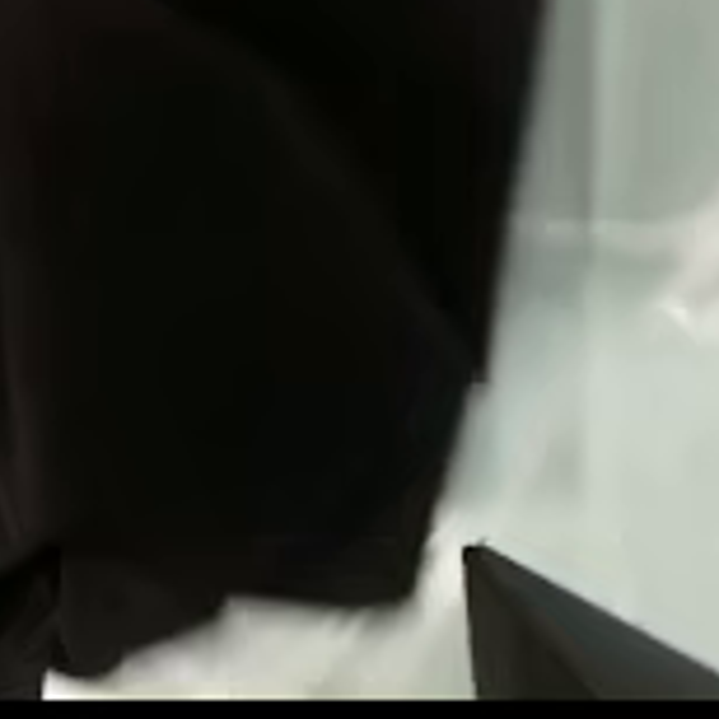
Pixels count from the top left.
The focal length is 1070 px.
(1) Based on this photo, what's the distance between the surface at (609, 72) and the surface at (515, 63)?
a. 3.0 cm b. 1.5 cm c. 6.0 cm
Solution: b
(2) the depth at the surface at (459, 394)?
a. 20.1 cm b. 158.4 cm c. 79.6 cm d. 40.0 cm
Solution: a
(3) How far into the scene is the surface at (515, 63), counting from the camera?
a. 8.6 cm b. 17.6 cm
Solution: b
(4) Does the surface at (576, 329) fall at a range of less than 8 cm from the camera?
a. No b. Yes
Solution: a
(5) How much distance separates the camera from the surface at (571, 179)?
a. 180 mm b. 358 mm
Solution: a
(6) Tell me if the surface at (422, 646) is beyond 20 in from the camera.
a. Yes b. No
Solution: b
